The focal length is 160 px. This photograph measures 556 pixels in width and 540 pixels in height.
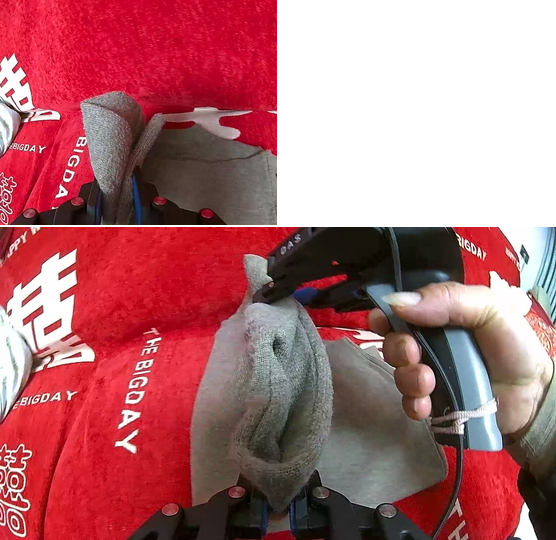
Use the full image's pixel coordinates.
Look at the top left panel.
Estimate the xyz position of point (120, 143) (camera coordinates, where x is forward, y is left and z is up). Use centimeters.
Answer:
(10.4, 1.2, -2.0)

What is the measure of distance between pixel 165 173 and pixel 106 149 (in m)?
0.14

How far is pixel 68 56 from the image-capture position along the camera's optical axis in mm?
231

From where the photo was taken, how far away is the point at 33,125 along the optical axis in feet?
1.64

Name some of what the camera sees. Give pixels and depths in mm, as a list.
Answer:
- flat grey garment [224, 174]: 174 mm
- red cloth [173, 33]: 160 mm

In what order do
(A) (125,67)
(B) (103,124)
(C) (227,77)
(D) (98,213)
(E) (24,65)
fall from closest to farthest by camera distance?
(D) (98,213) → (B) (103,124) → (C) (227,77) → (A) (125,67) → (E) (24,65)

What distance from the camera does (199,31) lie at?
0.15 metres

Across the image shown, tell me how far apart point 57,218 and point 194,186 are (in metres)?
0.18

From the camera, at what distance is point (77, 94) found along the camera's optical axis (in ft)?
0.93

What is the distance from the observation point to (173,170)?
0.21 metres

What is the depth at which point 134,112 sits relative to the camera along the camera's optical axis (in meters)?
0.13

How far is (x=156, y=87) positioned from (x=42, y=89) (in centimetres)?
28.0

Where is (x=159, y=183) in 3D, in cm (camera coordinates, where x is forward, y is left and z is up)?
(20.4, -3.2, -9.8)

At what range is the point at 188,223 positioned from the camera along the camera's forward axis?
0.06 metres

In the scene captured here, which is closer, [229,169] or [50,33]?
[229,169]

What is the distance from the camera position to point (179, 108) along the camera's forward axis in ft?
0.90

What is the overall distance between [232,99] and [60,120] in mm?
482

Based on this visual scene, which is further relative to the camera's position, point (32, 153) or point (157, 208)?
point (32, 153)
